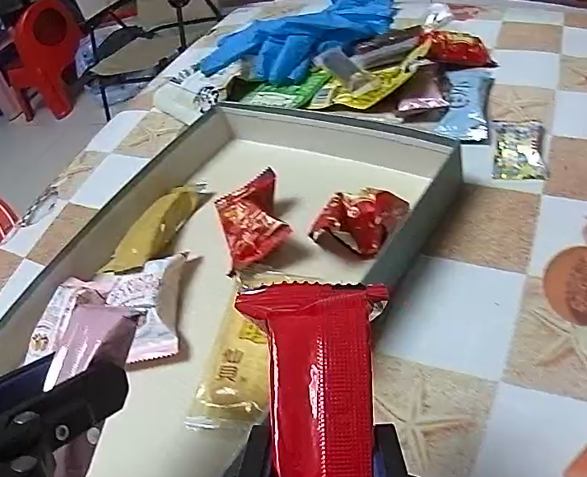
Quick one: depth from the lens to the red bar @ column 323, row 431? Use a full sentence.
The distance between the lens and the red bar @ column 323, row 431 is 104 millimetres.
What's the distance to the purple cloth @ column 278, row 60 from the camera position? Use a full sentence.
I can't answer that: there isn't a purple cloth in the photo.
